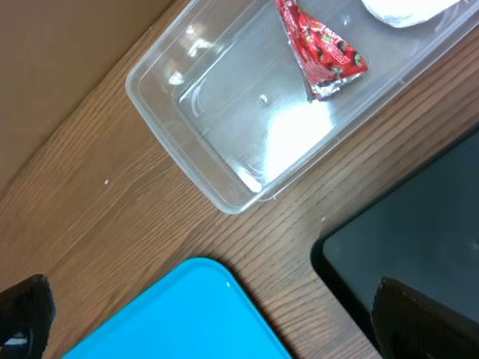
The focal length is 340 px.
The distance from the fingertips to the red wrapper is 0.331 m.
